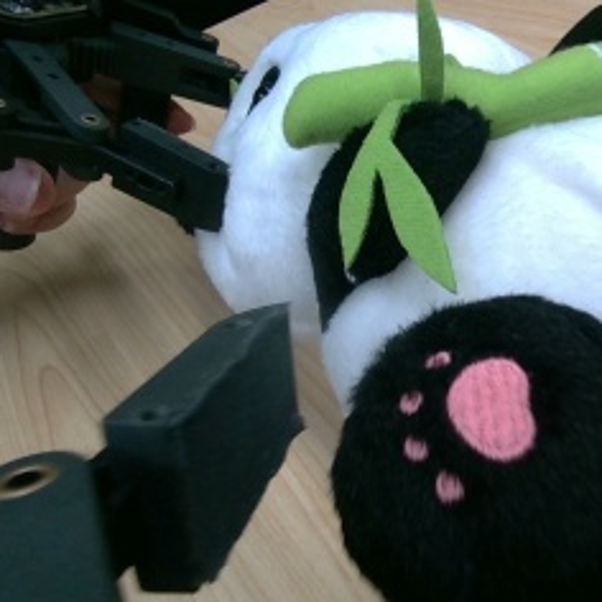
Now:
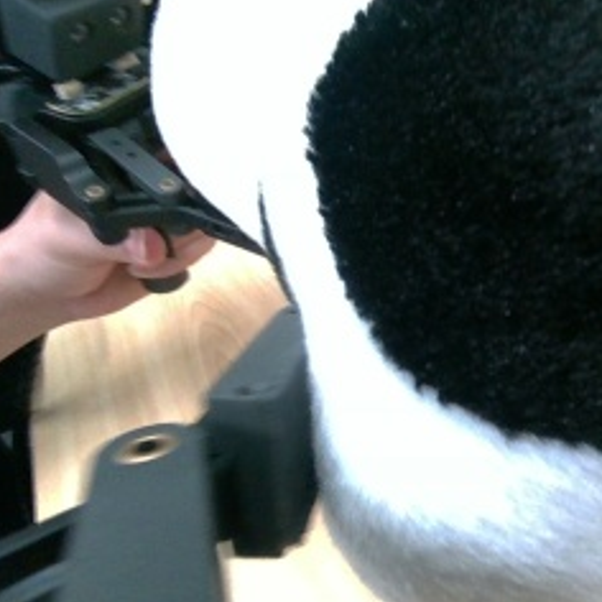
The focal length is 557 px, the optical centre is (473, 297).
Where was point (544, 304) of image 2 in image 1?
moved
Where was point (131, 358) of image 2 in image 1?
out of view
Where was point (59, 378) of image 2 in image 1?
out of view
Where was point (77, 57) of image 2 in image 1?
out of view
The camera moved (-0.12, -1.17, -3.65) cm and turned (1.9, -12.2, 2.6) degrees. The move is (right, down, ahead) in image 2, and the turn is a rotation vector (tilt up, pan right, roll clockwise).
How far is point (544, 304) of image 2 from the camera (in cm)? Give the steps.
Same point in image 1: it moved, so can't triangulate
Depth ≈ 6.7 cm
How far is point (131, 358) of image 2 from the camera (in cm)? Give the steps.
Same point in image 1: out of view, so can't triangulate
Depth ≈ 37.3 cm
